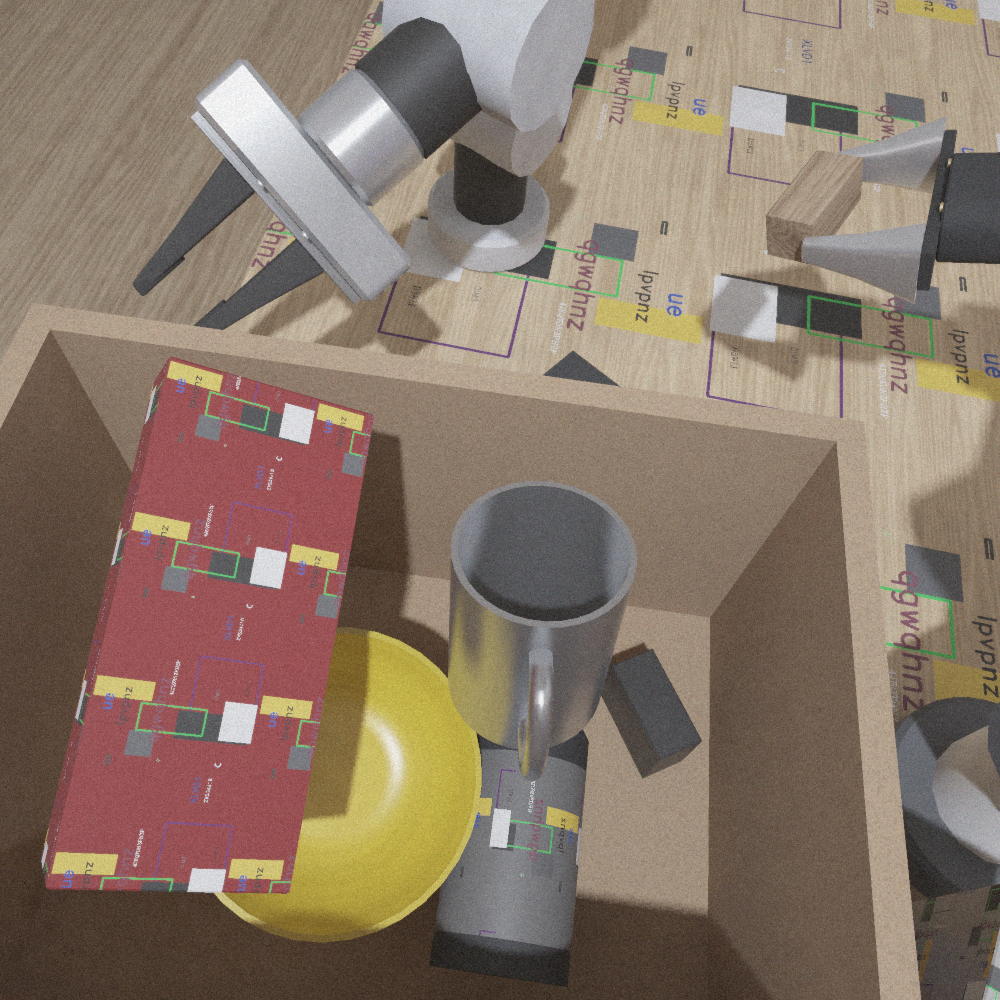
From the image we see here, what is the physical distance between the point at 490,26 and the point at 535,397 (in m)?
0.191

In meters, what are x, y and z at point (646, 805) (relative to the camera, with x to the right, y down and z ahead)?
(0.089, 0.186, 0.534)

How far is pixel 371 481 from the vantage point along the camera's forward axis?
498mm

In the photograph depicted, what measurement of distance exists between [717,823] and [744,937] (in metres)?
0.080

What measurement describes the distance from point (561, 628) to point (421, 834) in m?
0.167

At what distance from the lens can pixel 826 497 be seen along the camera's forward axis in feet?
1.356

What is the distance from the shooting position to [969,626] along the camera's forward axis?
612mm

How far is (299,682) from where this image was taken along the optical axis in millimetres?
341

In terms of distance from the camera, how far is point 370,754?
1.521 ft

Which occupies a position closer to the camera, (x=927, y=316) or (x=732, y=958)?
(x=732, y=958)

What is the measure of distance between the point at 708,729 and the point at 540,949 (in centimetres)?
20.1

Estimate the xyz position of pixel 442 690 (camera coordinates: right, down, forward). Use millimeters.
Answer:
(-29, 98, 451)

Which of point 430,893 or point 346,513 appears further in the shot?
point 430,893

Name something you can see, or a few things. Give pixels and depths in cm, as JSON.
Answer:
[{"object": "mug", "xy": [539, 578], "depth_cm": 45.0}, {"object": "box", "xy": [211, 642], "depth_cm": 32.7}]

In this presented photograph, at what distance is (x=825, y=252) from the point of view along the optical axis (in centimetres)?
44.4

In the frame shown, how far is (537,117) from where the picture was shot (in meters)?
0.490

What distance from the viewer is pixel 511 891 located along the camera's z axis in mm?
414

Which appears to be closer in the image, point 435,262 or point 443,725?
point 443,725
